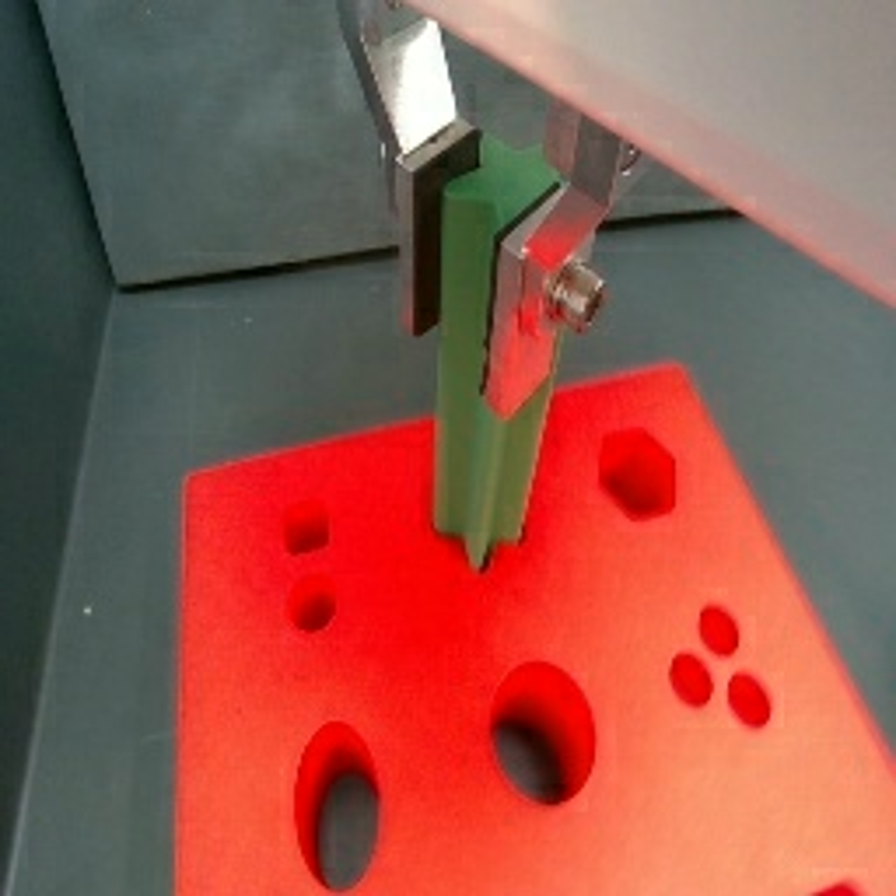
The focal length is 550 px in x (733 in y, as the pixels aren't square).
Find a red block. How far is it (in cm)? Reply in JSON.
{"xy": [708, 736], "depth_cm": 18.8}
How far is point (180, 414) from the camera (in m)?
0.312
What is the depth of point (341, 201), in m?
0.365
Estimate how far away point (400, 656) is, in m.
0.198
